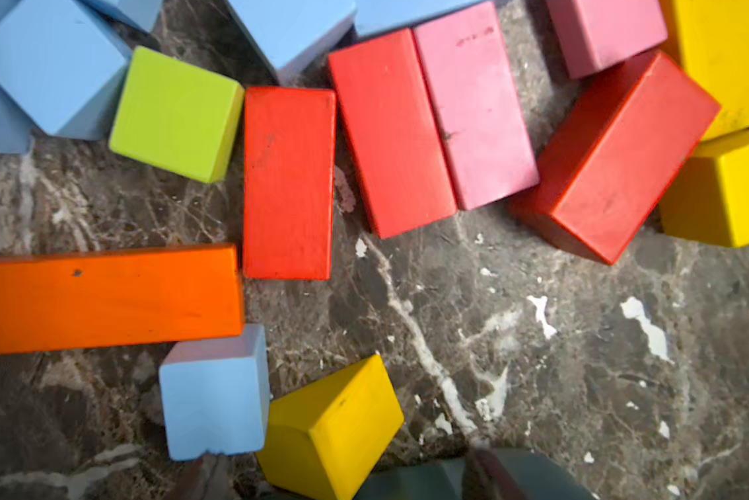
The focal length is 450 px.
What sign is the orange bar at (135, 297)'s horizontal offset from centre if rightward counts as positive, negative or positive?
Negative

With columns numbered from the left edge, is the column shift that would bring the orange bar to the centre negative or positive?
Positive

